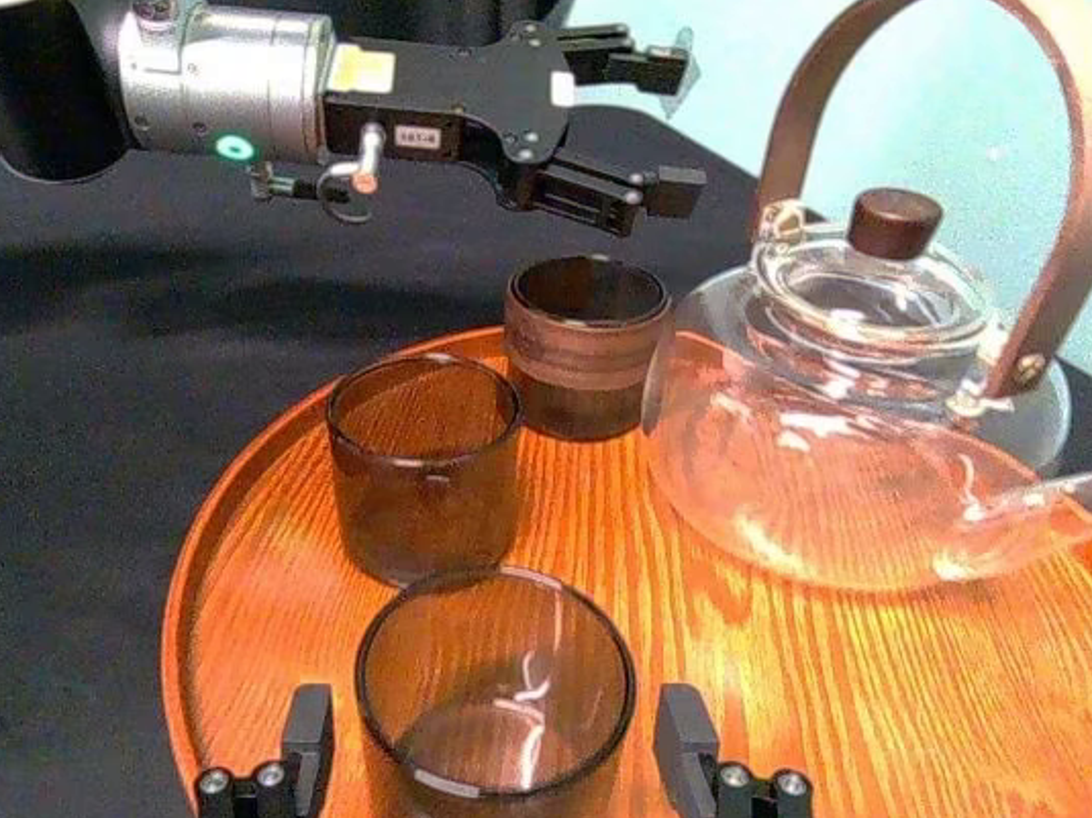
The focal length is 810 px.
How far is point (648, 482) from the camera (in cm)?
33.0
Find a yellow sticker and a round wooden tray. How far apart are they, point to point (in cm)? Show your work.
Yellow sticker: pixel (362, 68), depth ≈ 31.6 cm
Round wooden tray: pixel (946, 714), depth ≈ 24.2 cm
Gap across the image ≈ 29.9 cm
Depth gap = 31.6 - 24.2 = 7.4 cm
Total distance = √(gap across the image² + depth gap²) = √(29.9² + 7.4²) = 30.8 cm
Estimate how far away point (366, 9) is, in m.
0.874
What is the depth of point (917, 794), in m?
0.222
